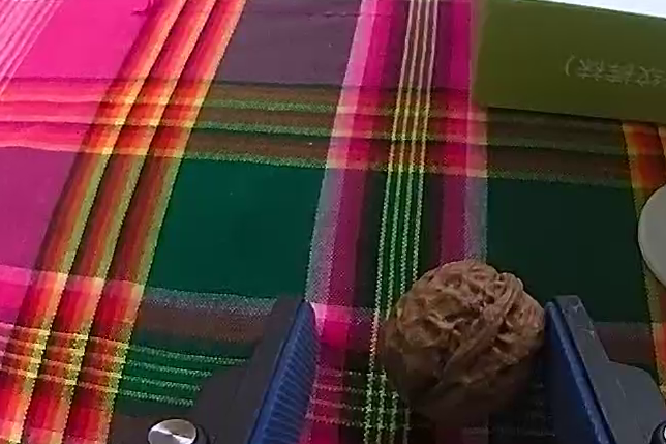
Which is it in the photo: is the plaid cloth near (181, 110) to the left or to the right of the walnut?
=> left
As seen in the frame, should the plaid cloth near (181, 110) be carried up or down to reach the walnut?
=> down
What is the depth of the plaid cloth near (181, 110) relative to the walnut, as seen from the camera: farther or closer?
=> farther
Would the walnut be narrow enough for fingers opened to 0.02 m?
=> nope
